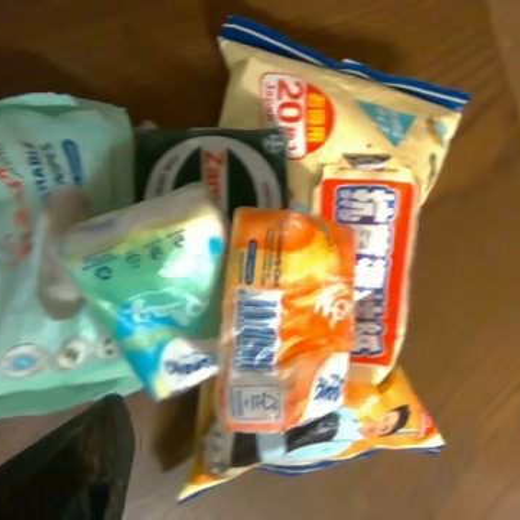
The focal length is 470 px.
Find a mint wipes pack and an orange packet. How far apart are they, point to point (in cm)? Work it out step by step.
Mint wipes pack: at (2, 260), depth ≈ 15.9 cm
Orange packet: at (282, 325), depth ≈ 15.7 cm
Gap in the image plane ≈ 9.9 cm
Depth gap = 15.9 - 15.7 = 0.2 cm
Total distance = √(gap in the image plane² + depth gap²) = √(9.9² + 0.2²) = 9.9 cm
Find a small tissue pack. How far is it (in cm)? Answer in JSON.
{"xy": [145, 289], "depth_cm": 15.6}
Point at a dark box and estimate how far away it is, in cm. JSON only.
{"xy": [210, 165], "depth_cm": 17.0}
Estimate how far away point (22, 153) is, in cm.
15.8
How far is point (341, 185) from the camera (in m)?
0.208
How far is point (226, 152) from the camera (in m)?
0.172
